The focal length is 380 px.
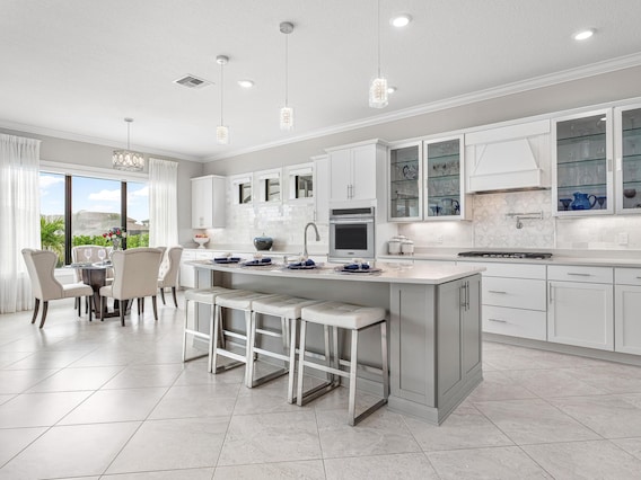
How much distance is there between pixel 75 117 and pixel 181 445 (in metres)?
5.19

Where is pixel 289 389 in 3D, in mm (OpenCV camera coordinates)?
(-209, 1008, 2589)

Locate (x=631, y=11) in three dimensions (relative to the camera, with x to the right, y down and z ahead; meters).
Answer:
(2.36, -1.73, 2.88)

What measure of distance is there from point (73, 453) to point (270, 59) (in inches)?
133

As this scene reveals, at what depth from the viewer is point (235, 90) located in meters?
4.47

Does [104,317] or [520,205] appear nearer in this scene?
[520,205]

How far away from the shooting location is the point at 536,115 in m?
4.01

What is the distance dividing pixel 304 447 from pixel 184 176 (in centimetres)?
694

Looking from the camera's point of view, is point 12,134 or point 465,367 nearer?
point 465,367

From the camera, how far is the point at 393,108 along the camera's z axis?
509 centimetres

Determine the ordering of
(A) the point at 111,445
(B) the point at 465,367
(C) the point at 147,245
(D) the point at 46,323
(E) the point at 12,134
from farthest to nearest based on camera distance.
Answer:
(C) the point at 147,245
(E) the point at 12,134
(D) the point at 46,323
(B) the point at 465,367
(A) the point at 111,445

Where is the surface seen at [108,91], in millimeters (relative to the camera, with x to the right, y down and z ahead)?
(-2463, -1729, 4494)

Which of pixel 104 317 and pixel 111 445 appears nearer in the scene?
pixel 111 445

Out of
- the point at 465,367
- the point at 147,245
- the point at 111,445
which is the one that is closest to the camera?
the point at 111,445

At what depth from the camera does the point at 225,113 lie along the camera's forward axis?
5.29m

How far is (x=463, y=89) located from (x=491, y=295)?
7.76ft

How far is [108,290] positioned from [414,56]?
4.56m

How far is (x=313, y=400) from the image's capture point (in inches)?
104

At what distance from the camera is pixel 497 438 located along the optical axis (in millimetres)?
2121

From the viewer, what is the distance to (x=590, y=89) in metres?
3.83

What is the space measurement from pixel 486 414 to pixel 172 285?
489cm

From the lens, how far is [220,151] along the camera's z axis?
773 cm

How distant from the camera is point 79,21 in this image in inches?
120
